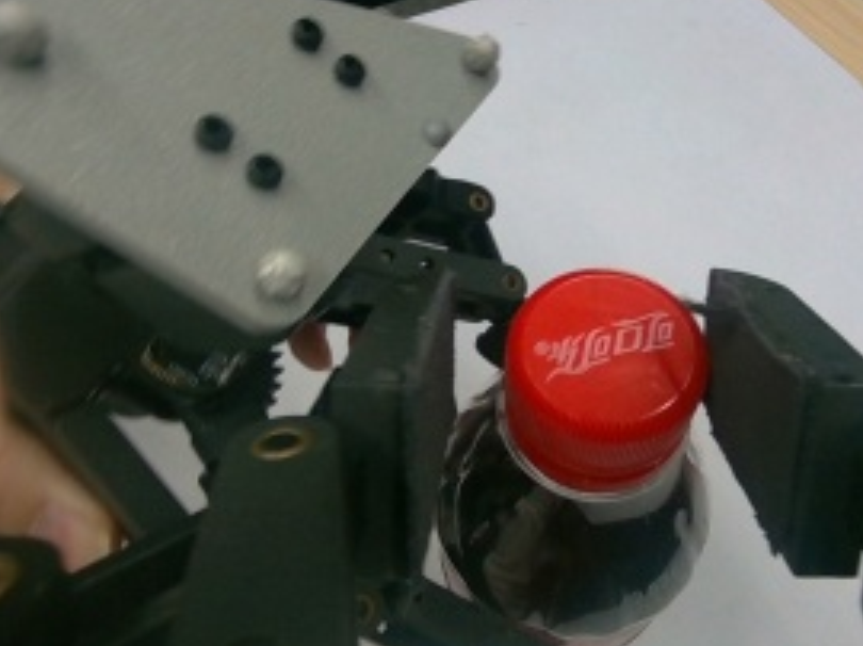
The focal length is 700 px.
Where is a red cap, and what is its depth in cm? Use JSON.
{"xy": [608, 356], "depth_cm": 8.6}
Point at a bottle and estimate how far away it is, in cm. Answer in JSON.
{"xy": [573, 510], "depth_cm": 10.0}
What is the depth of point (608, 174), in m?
0.402
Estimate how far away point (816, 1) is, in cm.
52.1
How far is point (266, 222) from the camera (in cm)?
6.9
